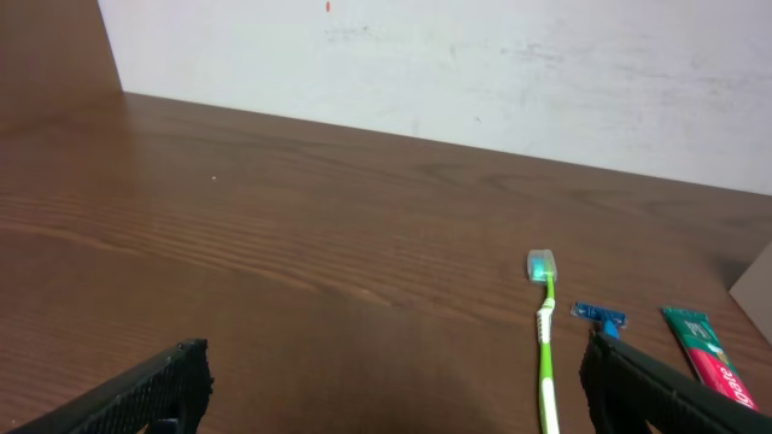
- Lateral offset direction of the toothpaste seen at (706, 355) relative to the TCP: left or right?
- right
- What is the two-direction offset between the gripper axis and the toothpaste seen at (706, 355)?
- right: 23.4 centimetres, down: 14.4 centimetres
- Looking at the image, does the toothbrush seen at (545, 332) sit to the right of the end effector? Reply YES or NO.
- YES
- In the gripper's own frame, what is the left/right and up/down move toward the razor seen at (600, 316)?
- right: 17.5 centimetres, down: 14.3 centimetres
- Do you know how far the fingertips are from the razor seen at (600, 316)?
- 29.1 centimetres
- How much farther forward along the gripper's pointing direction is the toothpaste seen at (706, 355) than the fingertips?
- 14.2 centimetres
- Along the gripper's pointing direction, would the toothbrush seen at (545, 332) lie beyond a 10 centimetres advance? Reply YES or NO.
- YES
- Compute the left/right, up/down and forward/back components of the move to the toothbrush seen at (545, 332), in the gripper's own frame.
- right: 12.0 centimetres, down: 13.8 centimetres, forward: 15.9 centimetres
